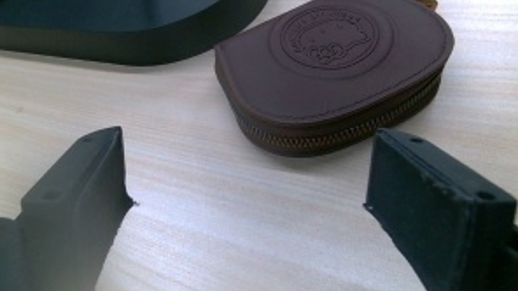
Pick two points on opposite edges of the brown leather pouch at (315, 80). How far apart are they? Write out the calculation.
Physical span ≈ 10.7 cm
Edge pixels: (237, 116), (444, 21)
Span in the image = √((444 - 237)² + (116 - 21)²) = 228 px
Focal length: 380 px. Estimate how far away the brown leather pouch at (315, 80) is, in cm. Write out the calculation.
Distance = focal length × physical span / span in the image = 380 × 10.7 / 228 = 17.8 cm
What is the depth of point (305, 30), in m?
0.198
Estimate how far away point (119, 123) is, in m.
0.229
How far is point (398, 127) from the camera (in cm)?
17.9
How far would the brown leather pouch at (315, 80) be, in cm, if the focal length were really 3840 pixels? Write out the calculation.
Distance = focal length × physical span / span in the image = 3840 × 10.7 / 228 = 180.2 cm
